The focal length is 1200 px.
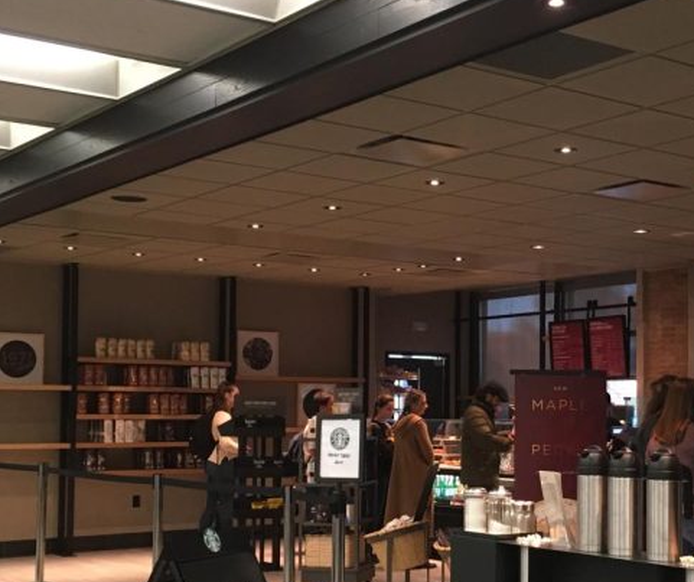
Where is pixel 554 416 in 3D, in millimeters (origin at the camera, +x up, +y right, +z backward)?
(-951, 1576, -8976)

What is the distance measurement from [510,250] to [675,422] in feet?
15.6

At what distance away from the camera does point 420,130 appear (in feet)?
20.9

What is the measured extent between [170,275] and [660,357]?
524cm

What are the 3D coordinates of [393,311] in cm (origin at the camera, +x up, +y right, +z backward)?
(-25, 58, -1496)

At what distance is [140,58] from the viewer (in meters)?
5.15

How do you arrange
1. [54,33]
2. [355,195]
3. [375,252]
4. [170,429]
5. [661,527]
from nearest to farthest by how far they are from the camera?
1. [661,527]
2. [54,33]
3. [355,195]
4. [375,252]
5. [170,429]

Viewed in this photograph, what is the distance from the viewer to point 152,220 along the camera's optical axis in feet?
31.0

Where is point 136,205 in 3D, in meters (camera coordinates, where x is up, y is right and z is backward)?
(0.60, -1.50, -8.72)

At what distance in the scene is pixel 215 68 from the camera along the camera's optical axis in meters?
5.19

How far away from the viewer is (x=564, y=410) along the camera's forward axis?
29.4 ft

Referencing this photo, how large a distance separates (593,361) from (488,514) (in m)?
9.81

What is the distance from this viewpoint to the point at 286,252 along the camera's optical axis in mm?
10919

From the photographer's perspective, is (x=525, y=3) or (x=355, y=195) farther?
(x=355, y=195)

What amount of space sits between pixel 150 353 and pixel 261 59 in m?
8.18

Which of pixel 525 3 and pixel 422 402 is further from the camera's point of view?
pixel 422 402

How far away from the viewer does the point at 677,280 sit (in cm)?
1166

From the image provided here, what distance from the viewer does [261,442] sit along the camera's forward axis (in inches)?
437

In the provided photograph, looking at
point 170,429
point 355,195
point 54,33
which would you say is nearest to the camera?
point 54,33

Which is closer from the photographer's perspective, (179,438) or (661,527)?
(661,527)

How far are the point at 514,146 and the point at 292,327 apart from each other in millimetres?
7445

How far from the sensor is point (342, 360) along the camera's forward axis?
14246 mm

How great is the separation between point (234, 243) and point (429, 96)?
4.90 m
